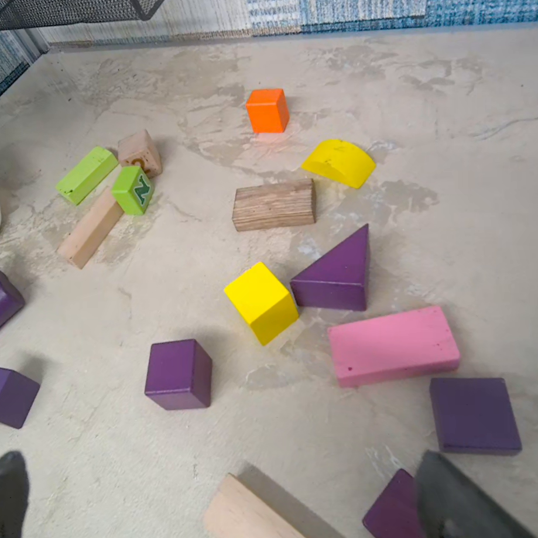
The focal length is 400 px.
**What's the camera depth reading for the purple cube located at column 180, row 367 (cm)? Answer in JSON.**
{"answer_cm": 22.5}

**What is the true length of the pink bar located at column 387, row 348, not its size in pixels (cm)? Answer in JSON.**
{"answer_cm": 6.1}

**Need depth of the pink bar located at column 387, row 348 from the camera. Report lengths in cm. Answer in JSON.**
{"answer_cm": 20.8}

